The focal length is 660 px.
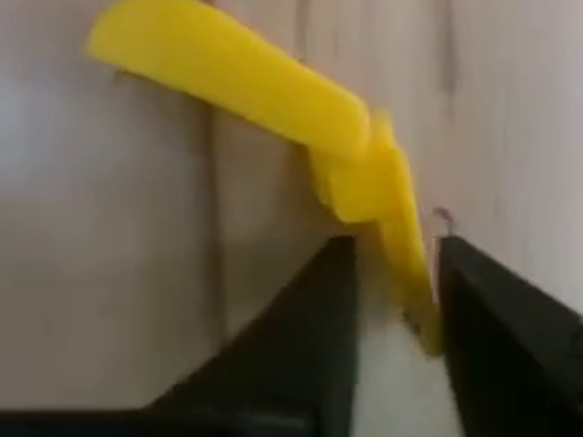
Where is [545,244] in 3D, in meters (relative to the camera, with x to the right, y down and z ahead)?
(0.046, 0.005, 0.118)

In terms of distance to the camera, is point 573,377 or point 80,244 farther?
point 80,244

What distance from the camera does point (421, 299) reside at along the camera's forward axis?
106 mm

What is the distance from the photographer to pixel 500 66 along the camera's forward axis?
0.360 feet

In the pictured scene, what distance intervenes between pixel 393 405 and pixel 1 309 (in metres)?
0.065

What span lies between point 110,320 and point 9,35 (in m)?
0.045

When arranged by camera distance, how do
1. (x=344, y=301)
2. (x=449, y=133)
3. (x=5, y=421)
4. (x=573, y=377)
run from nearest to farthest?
(x=5, y=421) → (x=573, y=377) → (x=344, y=301) → (x=449, y=133)

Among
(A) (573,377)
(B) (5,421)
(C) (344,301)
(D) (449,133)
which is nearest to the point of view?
(B) (5,421)

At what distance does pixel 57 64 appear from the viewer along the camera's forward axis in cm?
9.8

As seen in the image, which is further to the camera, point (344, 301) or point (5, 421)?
point (344, 301)

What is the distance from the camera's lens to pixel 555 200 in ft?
0.381

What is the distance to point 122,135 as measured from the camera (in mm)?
100

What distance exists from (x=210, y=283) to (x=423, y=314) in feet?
0.113

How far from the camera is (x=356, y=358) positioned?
10.8 cm

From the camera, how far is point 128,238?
0.103 m

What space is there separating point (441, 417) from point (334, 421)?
50 mm

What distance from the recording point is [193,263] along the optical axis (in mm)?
106

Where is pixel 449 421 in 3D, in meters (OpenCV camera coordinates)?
(0.029, 0.036, 0.120)

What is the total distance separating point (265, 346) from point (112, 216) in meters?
0.042

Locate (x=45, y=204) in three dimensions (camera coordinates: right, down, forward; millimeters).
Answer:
(-36, -2, 102)

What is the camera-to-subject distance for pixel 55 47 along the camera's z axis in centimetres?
9.8

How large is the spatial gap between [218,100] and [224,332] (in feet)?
0.124

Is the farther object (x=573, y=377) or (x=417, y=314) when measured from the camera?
(x=417, y=314)
